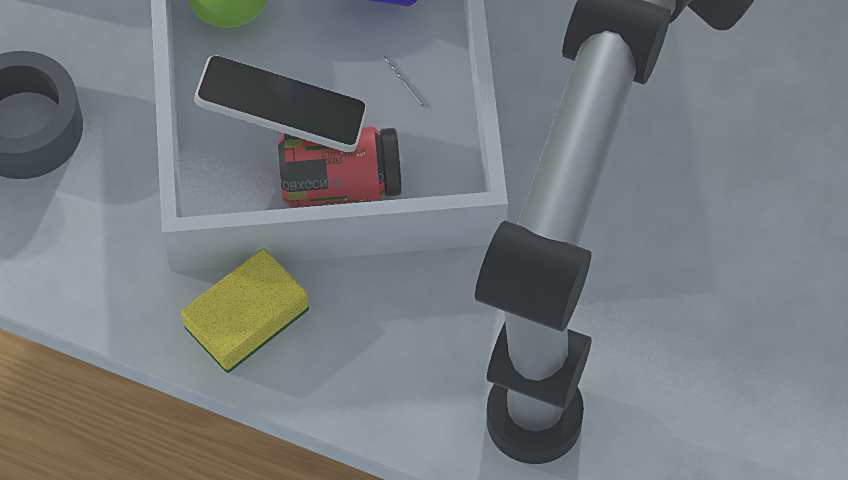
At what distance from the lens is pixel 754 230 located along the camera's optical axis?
7.324 feet

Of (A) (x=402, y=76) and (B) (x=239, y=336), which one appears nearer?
(B) (x=239, y=336)

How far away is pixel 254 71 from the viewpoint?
7.294 feet

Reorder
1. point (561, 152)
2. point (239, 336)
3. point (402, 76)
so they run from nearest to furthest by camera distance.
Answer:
point (561, 152)
point (239, 336)
point (402, 76)

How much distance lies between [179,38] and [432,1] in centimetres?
23.9

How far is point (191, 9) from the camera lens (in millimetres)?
2340

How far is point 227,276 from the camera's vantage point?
2.178 m

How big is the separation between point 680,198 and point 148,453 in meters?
1.088

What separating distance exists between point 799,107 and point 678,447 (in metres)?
0.360

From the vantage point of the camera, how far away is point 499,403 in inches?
83.40

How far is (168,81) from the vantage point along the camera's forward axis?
7.285ft

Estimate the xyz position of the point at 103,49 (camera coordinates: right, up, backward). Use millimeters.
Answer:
(-299, 177, -2324)

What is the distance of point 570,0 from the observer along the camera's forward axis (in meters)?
2.346

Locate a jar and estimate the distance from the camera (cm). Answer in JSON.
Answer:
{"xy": [340, 170], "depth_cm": 219.1}

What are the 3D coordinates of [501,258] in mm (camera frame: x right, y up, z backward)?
(56, -13, -1806)

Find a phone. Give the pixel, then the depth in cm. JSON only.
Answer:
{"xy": [281, 103], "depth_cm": 220.0}

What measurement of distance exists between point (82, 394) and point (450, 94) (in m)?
1.029

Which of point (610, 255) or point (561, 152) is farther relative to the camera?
point (610, 255)

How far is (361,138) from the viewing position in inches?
86.62
